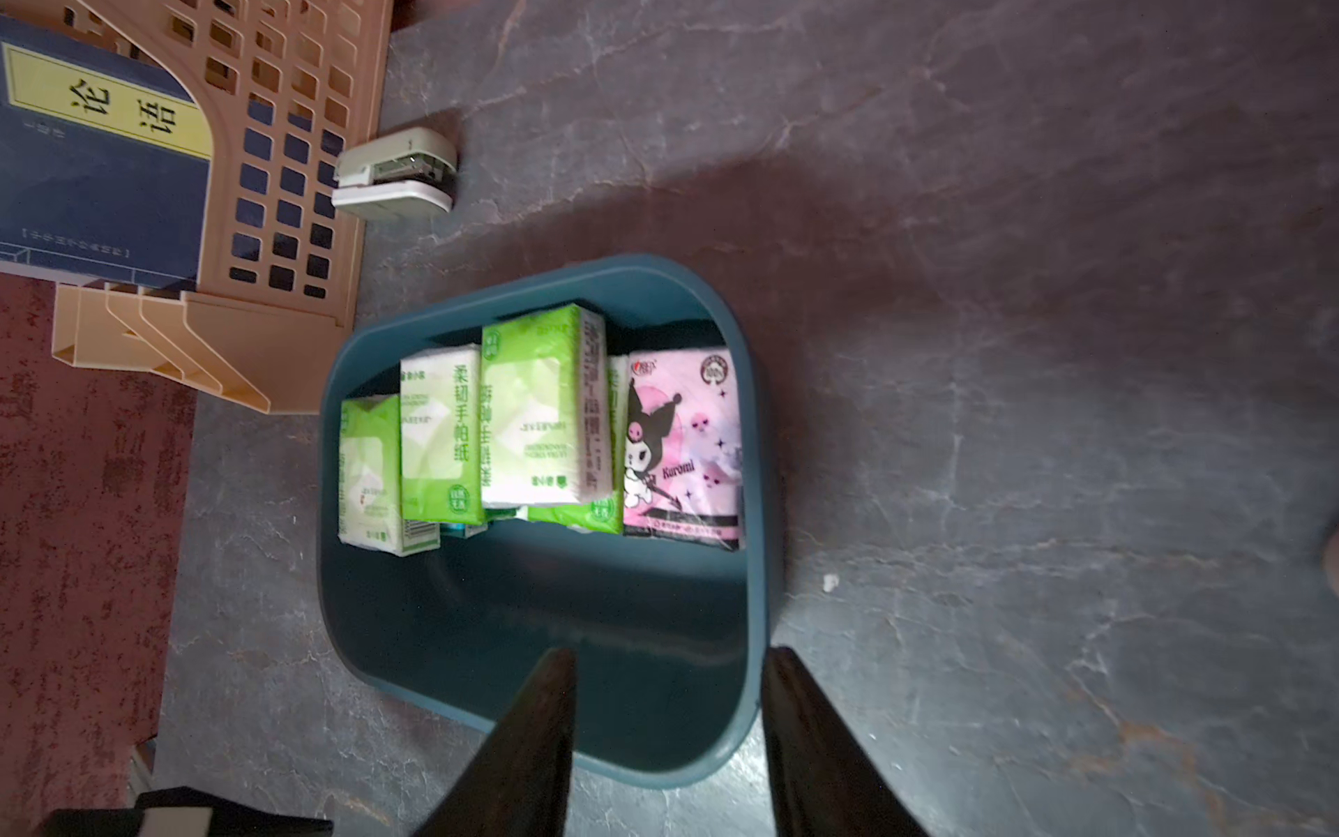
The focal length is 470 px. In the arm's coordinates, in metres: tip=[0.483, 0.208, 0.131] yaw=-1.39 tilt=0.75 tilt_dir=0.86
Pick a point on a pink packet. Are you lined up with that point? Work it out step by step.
Pink packet: pixel (685, 455)
Where the gripper would land, going straight down: (746, 611)
Error right in the image ≈ -0.034 m
Error up in the image ≈ 0.043 m
Image right, in the arm's axes = (cos(yaw), sin(yaw)) = (cos(-1.39), sin(-1.39)) = (0.180, -0.984)
Image up, in the arm's axes = (-sin(yaw), cos(yaw)) = (0.984, 0.180)
Move = error right * image right + error up * image up = -0.034 * (0.180, -0.984) + 0.043 * (0.984, 0.180) = (0.036, 0.041) m
Target = tip + move = (0.483, 0.208) + (0.036, 0.041) = (0.519, 0.249) m
Distance to move = sqrt(0.036^2 + 0.041^2) = 0.055 m
Lined up (within 0.02 m)? 0.055 >= 0.02, so no
